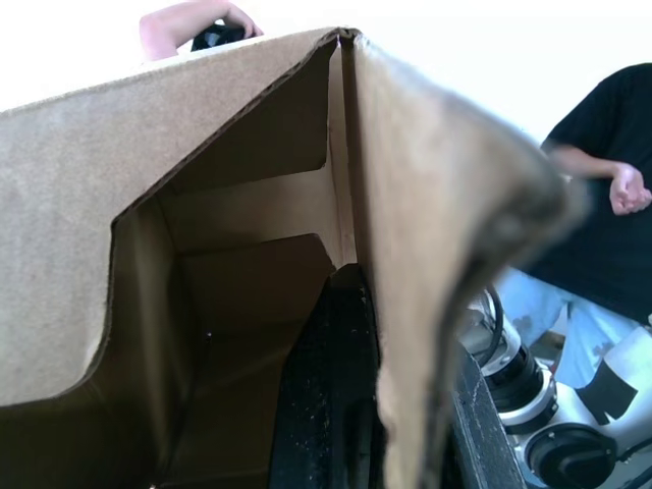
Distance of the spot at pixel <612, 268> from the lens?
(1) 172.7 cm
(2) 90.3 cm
(2)
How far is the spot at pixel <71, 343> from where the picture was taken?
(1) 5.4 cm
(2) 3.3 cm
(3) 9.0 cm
(1)
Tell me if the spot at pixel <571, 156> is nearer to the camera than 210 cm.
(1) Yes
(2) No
(1)
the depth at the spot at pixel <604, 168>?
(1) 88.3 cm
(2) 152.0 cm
(1)
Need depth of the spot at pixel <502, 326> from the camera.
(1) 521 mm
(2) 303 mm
(2)
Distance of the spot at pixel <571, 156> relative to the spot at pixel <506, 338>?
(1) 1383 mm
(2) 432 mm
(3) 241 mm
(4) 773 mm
(4)
